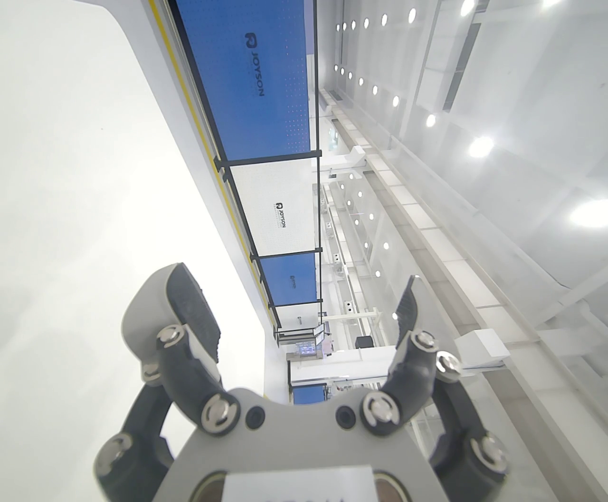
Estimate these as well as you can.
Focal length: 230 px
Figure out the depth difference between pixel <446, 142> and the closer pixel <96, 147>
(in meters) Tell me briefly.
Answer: 3.91 m farther.
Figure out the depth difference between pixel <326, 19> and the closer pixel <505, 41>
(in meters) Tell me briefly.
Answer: 3.56 m farther.
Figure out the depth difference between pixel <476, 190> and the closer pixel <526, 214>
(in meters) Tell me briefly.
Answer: 0.70 m farther.
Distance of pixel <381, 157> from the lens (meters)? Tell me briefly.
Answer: Its depth is about 6.27 m.
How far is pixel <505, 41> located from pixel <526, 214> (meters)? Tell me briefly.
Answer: Around 2.42 m, point to point.
